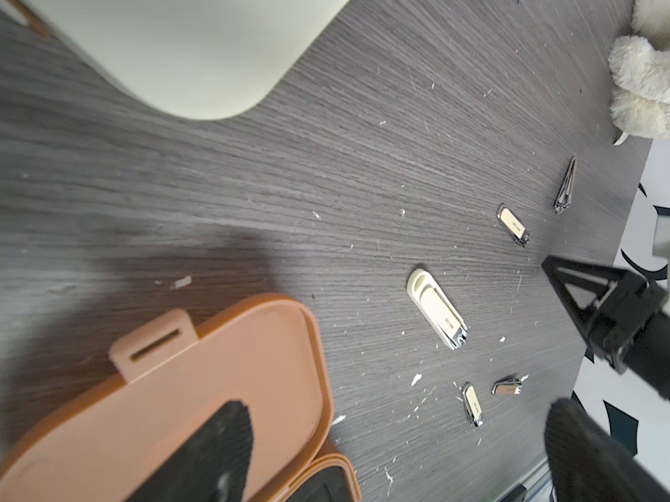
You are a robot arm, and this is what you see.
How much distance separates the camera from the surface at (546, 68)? Around 272 mm.
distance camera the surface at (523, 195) Around 309 mm.
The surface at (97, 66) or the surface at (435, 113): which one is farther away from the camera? The surface at (435, 113).
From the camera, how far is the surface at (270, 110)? Around 152 mm.
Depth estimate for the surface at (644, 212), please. Around 606 mm.
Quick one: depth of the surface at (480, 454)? Around 415 mm.
